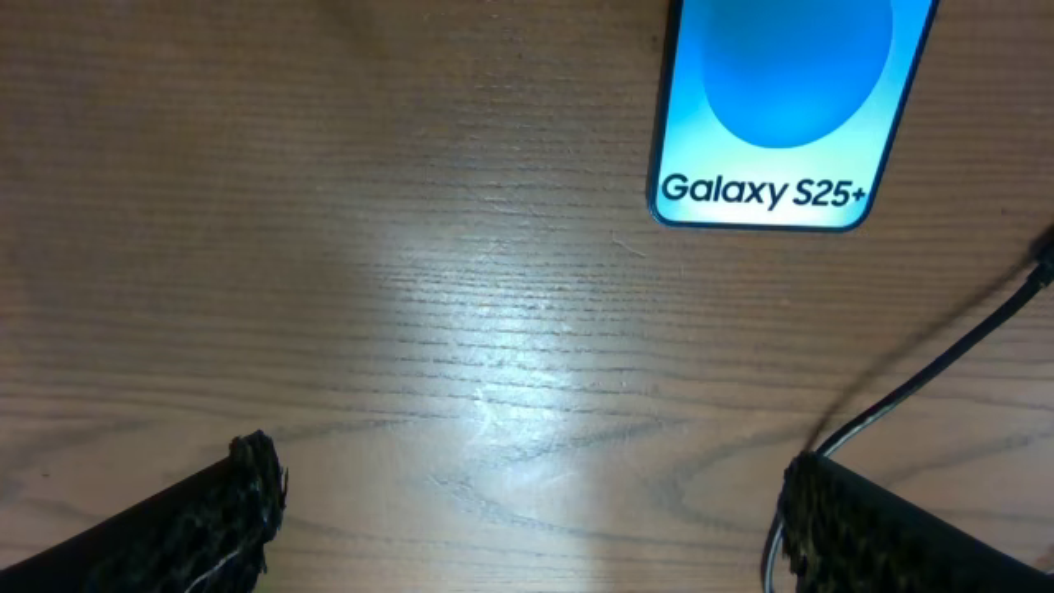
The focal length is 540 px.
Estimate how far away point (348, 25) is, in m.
0.16
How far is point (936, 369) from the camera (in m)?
0.21
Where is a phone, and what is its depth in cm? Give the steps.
Location: (783, 106)
Edges: (658, 108), (900, 116)
Span in the image = sqrt((900 - 658)^2 + (116 - 108)^2) = 242 px
Physical span ≈ 7.5 cm
Distance = focal length * physical span / span in the image = 540 * 7.5 / 242 = 16.7 cm
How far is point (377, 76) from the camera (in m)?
0.16
